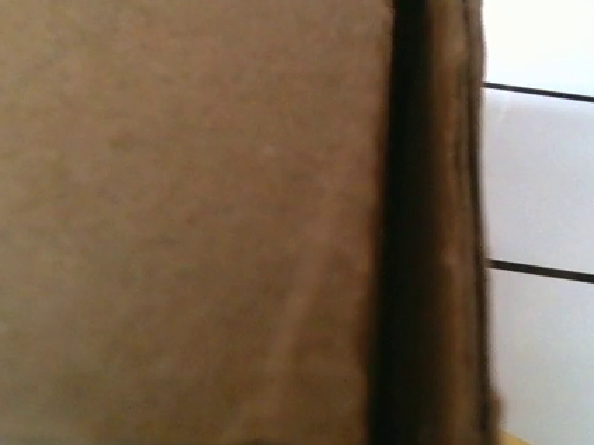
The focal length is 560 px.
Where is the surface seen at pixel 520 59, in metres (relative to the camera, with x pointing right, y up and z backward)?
(0.113, 0.083, -0.270)

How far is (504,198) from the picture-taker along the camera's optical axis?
22.3cm

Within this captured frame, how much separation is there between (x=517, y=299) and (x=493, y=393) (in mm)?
39

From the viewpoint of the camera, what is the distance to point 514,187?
0.226m

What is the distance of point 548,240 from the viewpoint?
210 millimetres

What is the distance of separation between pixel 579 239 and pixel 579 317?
1.38 inches

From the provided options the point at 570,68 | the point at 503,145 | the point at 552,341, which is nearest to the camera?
the point at 552,341

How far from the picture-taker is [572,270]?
20.3cm

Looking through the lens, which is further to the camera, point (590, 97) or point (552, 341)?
point (590, 97)

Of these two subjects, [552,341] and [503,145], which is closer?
[552,341]

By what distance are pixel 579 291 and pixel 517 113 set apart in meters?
0.093

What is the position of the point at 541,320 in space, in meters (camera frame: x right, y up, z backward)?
(0.088, -0.036, -0.192)

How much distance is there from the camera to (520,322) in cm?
19.2

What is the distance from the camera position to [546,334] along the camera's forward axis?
18.9 cm

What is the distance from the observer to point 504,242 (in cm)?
21.1

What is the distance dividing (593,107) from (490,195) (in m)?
0.078

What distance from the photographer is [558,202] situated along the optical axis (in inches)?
8.67

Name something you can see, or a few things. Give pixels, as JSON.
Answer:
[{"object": "paper box", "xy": [146, 162]}]
